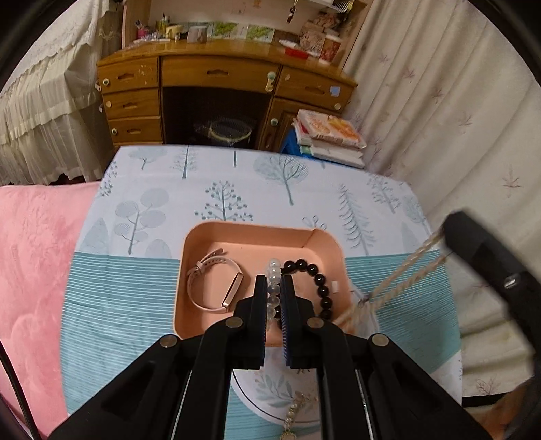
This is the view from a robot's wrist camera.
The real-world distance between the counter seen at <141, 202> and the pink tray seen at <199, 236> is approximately 12 cm.
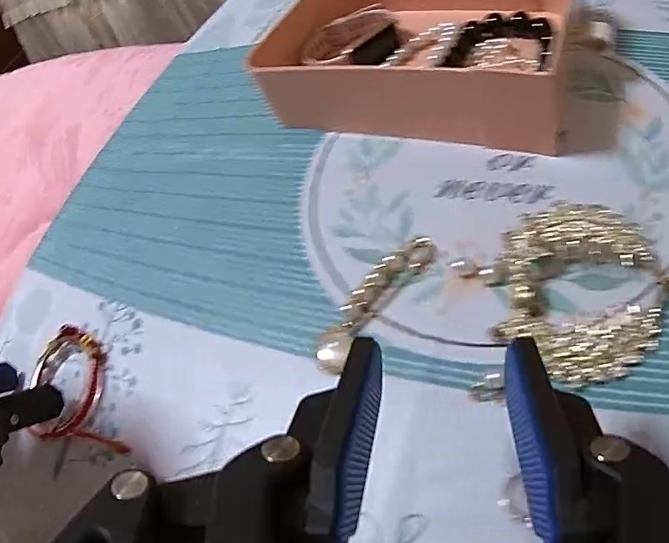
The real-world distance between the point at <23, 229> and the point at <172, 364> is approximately 56 cm.
